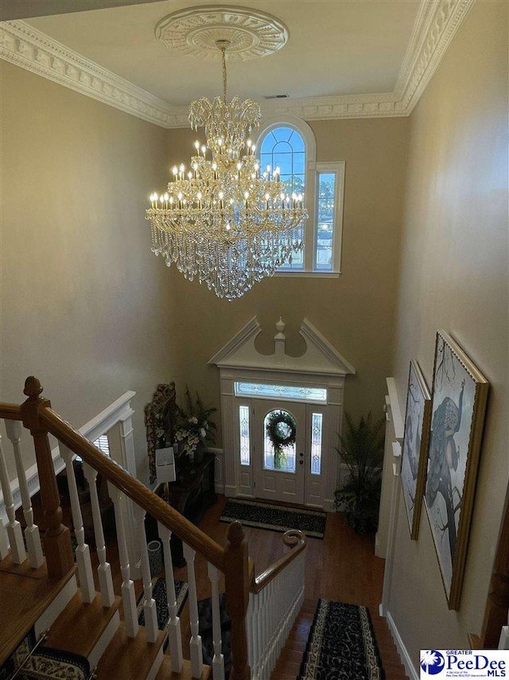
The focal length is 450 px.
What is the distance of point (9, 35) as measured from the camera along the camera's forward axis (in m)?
3.41

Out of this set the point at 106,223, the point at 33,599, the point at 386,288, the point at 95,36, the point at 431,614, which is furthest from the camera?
the point at 386,288

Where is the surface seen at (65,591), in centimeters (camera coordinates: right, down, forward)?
(-97, 129, 232)

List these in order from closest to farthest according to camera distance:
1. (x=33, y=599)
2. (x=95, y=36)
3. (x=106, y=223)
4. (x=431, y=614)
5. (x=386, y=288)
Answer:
(x=33, y=599) → (x=431, y=614) → (x=95, y=36) → (x=106, y=223) → (x=386, y=288)

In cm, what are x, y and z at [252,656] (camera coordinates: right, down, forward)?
(-1, 187, 267)

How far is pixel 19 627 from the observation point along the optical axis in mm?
2027

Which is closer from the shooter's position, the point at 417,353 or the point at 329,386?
the point at 417,353

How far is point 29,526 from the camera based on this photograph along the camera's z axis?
2367 millimetres

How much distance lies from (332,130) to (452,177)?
366 centimetres

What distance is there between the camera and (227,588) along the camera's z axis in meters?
1.96

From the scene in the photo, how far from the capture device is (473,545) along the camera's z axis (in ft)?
6.79

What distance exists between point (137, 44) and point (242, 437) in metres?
5.57

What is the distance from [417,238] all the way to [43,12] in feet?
11.4

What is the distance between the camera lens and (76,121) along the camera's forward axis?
436 cm

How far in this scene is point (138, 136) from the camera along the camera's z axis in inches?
221

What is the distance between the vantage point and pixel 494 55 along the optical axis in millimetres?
1987

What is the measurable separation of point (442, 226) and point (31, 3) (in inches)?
100

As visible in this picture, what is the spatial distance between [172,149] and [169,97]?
950 millimetres

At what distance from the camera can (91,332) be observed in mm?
4746

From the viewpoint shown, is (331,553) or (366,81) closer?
(366,81)

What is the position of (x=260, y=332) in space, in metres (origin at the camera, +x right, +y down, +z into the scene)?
(0.09, -0.11, 6.93)

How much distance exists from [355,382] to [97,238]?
4.11 meters
